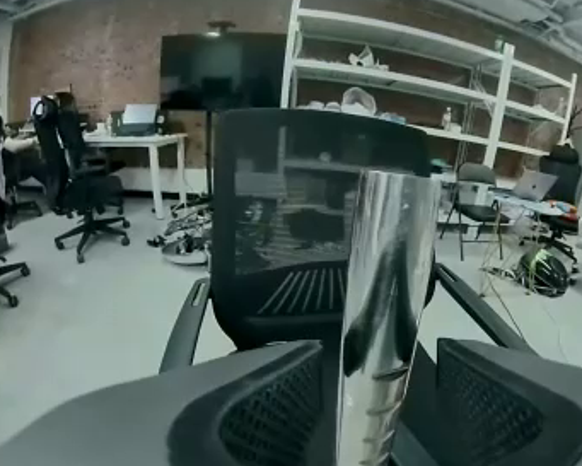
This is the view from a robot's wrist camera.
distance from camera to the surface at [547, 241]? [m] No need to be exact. about 1.89 metres
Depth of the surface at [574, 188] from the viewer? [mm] about 1643 millimetres
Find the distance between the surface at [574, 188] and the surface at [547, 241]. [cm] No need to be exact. about 69 centimetres
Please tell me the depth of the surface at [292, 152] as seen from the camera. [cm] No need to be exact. about 55 centimetres
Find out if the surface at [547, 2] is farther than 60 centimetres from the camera yes
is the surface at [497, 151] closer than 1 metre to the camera no
